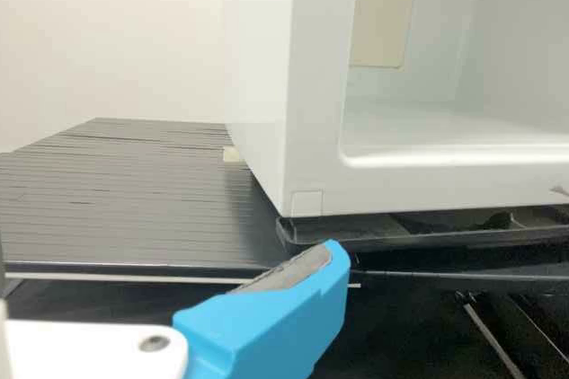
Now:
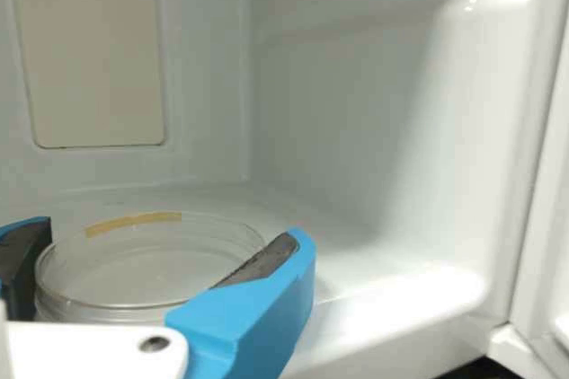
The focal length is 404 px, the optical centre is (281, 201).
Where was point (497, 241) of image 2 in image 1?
out of view
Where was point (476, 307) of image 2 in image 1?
out of view
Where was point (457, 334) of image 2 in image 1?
out of view
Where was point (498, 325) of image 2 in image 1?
out of view
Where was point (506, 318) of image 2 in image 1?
out of view
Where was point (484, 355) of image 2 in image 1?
out of view
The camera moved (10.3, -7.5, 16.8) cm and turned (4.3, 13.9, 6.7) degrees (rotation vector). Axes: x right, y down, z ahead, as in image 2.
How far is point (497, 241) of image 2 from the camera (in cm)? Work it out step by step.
In image 1: out of view, so can't triangulate
Estimated depth ≈ 18.4 cm
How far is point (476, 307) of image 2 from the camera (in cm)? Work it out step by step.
In image 1: out of view, so can't triangulate
Estimated depth ≈ 18.7 cm
